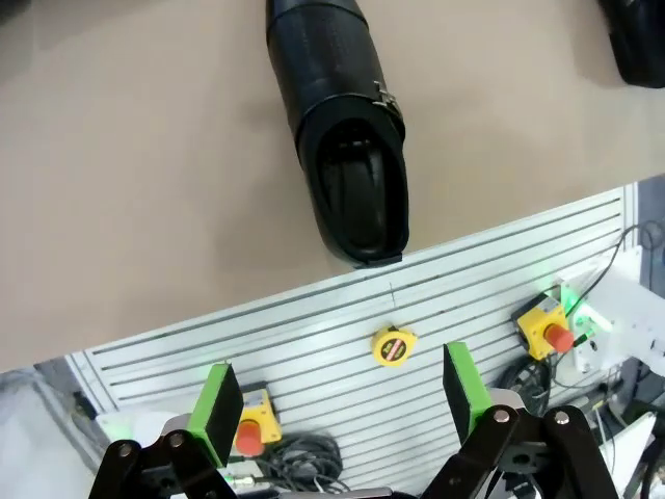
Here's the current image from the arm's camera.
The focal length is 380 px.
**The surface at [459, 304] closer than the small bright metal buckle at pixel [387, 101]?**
No

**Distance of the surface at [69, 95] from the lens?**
Seen from the camera, the surface at [69, 95] lies at a depth of 26.4 centimeters.

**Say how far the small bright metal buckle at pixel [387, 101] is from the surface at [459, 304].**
distance from the small bright metal buckle at pixel [387, 101] to the surface at [459, 304] is roughly 39.9 centimeters

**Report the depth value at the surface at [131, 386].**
The camera is separated from the surface at [131, 386] by 51.5 centimeters.

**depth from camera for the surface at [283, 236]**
Along the camera's viewing axis, the surface at [283, 236] is 34.1 centimeters out.

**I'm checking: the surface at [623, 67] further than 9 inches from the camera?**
Yes

